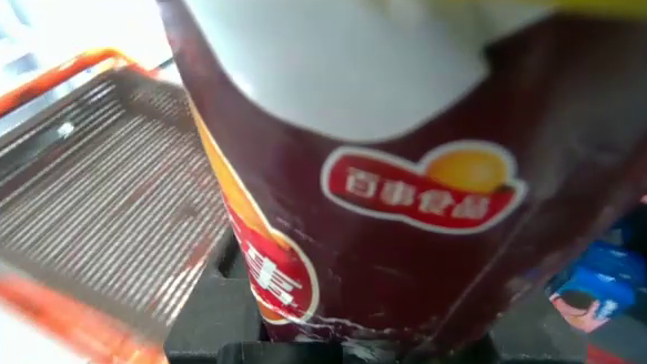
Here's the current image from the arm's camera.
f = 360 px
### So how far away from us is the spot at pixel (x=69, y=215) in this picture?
53.1 centimeters.

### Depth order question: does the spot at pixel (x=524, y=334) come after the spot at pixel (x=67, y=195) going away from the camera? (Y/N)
N.

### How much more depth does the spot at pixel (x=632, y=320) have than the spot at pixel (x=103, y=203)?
21.3 centimeters.

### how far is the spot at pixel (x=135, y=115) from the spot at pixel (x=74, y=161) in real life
12.4 centimeters.

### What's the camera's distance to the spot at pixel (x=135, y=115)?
64.6 centimeters.

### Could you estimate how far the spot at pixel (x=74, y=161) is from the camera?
58.5 centimeters.

